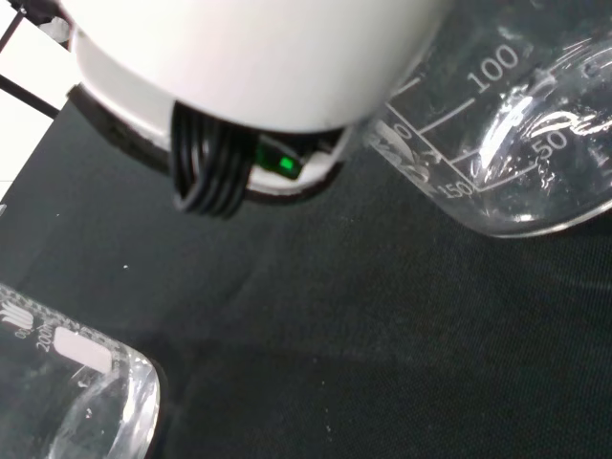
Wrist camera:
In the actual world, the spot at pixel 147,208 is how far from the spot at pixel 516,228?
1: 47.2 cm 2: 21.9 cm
2
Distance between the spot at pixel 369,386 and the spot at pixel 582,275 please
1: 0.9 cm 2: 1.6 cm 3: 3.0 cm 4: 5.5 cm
4
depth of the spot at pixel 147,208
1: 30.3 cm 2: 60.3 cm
1
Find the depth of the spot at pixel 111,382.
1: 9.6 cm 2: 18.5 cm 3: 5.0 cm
2
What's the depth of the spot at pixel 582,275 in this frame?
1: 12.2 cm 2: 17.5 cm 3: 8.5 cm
1
